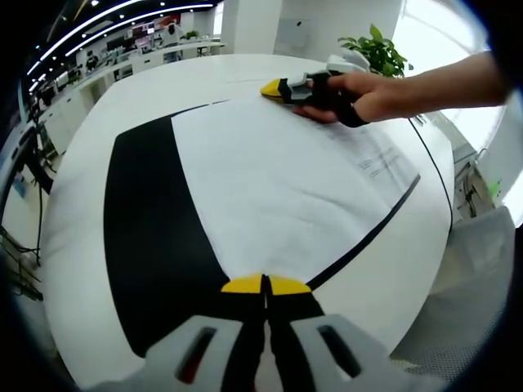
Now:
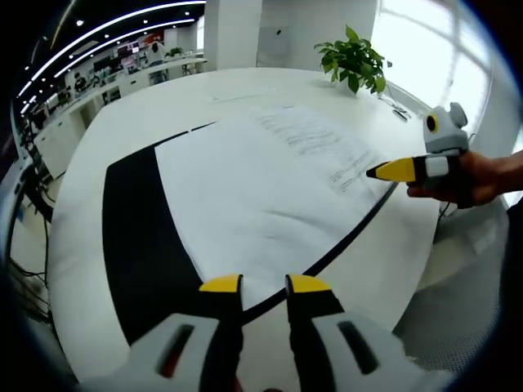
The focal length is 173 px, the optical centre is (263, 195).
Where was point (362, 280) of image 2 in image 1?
[388, 274]
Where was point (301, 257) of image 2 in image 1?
[336, 244]
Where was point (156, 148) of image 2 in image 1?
[173, 118]
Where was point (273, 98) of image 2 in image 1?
hidden
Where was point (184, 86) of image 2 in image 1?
[201, 64]
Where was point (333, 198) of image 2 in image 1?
[363, 185]
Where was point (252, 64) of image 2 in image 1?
[269, 52]
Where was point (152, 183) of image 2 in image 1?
[167, 153]
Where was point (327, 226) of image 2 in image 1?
[360, 213]
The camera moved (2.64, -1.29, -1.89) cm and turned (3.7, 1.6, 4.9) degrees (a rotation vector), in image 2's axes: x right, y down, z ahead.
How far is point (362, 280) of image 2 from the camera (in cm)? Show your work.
In image 1: (388, 274)
Lens distortion: too large to triangulate
Depth ~ 14.7 cm
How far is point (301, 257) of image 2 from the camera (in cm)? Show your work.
In image 1: (336, 244)
Lens distortion: too large to triangulate
Depth ~ 15.7 cm
